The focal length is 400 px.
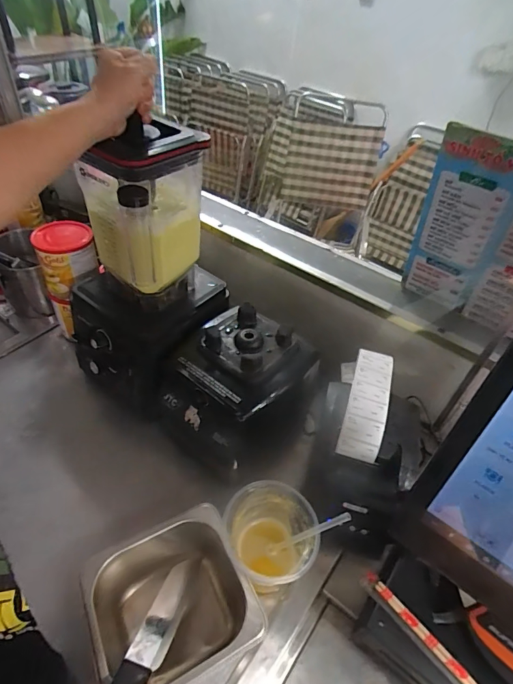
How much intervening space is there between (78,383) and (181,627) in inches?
18.46

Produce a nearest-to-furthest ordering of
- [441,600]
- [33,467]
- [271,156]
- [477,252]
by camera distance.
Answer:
[441,600], [477,252], [33,467], [271,156]

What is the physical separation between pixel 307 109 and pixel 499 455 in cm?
254.1

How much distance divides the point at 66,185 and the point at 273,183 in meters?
1.844

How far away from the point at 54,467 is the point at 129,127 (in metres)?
0.514

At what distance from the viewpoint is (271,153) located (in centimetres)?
262.9

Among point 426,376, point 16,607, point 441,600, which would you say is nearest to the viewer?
point 16,607

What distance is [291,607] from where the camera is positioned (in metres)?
0.534

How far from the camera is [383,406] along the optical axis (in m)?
0.561

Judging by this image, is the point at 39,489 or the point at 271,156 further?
the point at 271,156

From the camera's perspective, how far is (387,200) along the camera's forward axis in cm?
236.3

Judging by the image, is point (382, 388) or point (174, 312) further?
point (174, 312)

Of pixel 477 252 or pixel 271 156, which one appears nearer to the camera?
pixel 477 252

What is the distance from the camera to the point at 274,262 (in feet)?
2.581

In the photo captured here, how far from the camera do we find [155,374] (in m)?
0.638

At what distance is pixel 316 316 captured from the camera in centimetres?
78.7

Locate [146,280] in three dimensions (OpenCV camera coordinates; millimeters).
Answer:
(-153, -85, 553)

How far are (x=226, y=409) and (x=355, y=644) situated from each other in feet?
1.142

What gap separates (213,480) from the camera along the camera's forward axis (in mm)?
632

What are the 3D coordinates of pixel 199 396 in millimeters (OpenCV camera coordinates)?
(-83, 80, 581)

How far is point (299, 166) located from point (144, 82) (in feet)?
6.170

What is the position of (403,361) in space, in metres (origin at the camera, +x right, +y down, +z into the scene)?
(0.291, 0.038, 0.786)

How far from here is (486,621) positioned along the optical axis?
1.353ft
